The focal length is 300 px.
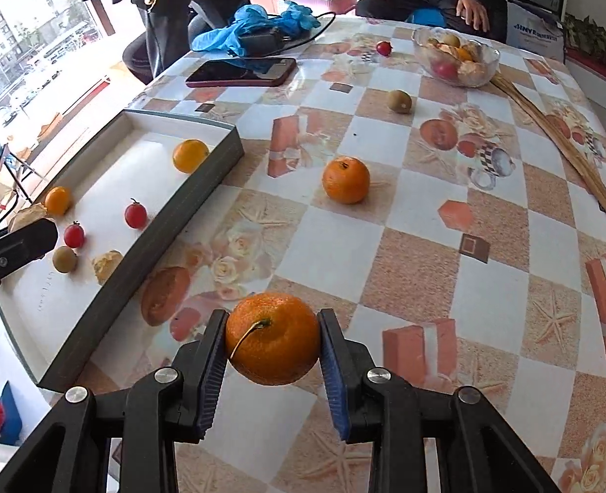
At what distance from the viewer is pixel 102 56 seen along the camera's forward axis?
137.6 cm

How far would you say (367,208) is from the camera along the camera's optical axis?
0.24 metres

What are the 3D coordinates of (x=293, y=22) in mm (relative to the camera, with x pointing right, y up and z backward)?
(-7, 378, -416)

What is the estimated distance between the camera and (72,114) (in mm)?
1359

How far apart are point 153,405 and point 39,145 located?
198.1 cm

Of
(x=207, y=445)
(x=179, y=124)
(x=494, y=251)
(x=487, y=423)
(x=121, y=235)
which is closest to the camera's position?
(x=487, y=423)

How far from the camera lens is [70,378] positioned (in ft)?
0.57

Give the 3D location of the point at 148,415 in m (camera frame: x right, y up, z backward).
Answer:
(-0.036, -0.041, -0.058)

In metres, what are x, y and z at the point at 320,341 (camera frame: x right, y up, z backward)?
(0.007, -0.034, -0.107)

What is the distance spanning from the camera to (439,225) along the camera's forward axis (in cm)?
22.3

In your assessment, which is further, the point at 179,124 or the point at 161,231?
the point at 179,124

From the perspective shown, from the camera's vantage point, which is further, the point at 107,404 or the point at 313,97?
the point at 313,97

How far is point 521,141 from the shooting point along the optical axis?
26.1cm

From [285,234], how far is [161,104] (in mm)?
312

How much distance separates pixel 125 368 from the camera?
0.616 feet

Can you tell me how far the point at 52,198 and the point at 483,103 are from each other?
1.736 ft

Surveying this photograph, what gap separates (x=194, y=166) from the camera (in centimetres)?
26.6

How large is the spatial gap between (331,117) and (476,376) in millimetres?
275

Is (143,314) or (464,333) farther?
(143,314)

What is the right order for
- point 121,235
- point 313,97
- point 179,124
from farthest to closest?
point 313,97
point 179,124
point 121,235

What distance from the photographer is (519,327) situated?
0.17 meters

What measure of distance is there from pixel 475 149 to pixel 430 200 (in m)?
0.09

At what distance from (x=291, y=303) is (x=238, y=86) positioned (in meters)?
0.37
